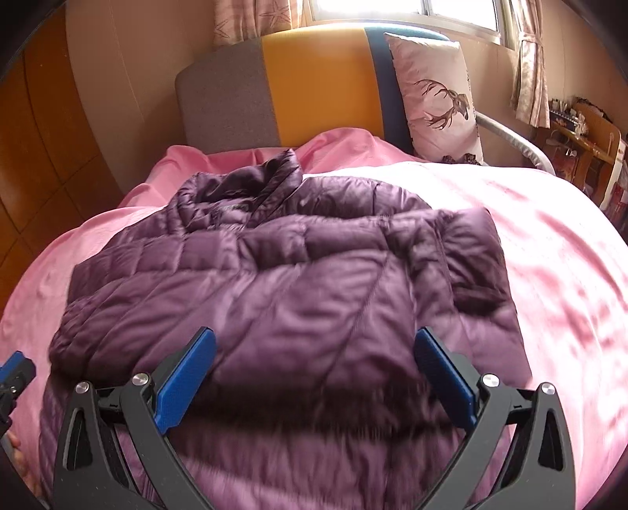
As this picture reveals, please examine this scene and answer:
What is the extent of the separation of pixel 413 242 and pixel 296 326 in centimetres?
9.4

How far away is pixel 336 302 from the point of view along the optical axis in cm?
12.6

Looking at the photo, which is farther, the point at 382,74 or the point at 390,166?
the point at 382,74

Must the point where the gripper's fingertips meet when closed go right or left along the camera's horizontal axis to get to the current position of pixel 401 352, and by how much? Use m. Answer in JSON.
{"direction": "right", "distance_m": 0.041}

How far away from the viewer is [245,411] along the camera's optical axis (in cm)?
10.7

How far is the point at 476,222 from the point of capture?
0.516 ft

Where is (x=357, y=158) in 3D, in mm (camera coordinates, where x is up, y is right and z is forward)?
(319, 134, 682)

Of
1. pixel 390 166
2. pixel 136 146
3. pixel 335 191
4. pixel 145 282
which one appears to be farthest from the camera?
pixel 136 146

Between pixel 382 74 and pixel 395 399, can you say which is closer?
pixel 395 399

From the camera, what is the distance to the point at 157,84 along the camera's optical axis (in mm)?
793

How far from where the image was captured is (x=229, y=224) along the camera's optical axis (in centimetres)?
24.3

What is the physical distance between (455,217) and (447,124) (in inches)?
28.60

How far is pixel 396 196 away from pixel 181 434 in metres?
0.26

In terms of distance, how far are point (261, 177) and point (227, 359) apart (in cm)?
24.8

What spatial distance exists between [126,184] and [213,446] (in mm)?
1762

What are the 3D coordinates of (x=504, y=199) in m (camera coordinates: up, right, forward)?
(0.083, 0.251, 0.234)

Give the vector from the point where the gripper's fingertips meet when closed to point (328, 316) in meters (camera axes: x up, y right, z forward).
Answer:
(0.009, 0.007, -0.008)

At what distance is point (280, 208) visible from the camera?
0.762 ft

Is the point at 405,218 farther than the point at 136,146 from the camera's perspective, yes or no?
No

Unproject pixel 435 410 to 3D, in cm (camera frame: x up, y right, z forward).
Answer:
(-7.7, 6.3, 9.5)

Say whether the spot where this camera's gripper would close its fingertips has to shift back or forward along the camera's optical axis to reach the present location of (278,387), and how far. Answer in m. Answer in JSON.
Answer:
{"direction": "back", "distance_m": 0.026}

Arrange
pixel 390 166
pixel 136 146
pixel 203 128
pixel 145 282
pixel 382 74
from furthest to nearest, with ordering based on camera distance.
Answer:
1. pixel 136 146
2. pixel 203 128
3. pixel 382 74
4. pixel 390 166
5. pixel 145 282

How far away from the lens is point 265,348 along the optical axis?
11.3 centimetres

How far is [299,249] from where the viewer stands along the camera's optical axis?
165 millimetres

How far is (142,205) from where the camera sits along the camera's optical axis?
1.716ft

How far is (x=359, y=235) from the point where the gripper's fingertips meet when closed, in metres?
0.07
